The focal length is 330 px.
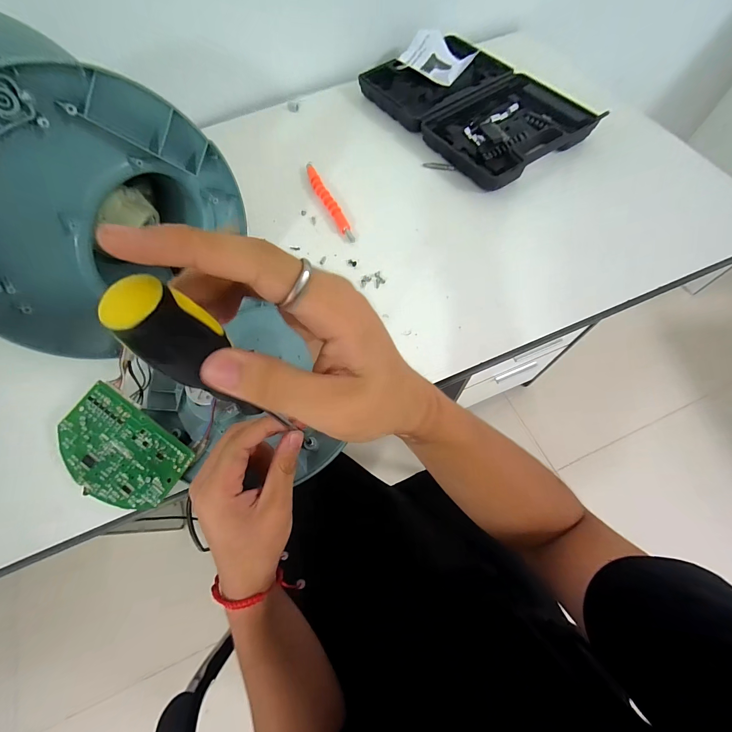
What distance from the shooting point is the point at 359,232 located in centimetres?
45.8

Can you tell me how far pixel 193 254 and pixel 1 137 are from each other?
0.256 m

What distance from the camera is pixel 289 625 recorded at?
0.956ft

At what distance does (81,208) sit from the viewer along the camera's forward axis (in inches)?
11.56

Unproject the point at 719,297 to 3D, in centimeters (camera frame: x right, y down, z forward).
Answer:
(115.6, -22.3, 107.4)

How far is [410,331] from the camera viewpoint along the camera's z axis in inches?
15.29

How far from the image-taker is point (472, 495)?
265 millimetres

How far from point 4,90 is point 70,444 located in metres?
0.288

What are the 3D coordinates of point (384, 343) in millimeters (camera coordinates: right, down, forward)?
(9, -11, 163)

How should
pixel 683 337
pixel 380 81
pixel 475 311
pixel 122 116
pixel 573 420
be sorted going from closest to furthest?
1. pixel 122 116
2. pixel 475 311
3. pixel 380 81
4. pixel 573 420
5. pixel 683 337

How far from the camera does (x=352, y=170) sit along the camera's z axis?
0.507 meters

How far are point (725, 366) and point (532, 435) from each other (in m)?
0.756

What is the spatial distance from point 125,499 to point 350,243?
0.384 metres

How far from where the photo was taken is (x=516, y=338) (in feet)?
1.237

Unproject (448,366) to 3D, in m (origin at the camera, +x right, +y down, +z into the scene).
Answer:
(0.093, 0.001, 0.369)

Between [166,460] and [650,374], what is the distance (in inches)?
48.49

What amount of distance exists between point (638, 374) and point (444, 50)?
981 millimetres

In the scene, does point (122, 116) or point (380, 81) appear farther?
point (380, 81)

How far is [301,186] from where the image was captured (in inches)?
19.52

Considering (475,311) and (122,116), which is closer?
(122,116)

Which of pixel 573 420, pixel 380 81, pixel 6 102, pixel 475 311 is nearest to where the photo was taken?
pixel 6 102

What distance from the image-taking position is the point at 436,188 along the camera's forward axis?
47.5 cm

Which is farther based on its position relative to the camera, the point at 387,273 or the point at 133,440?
the point at 387,273
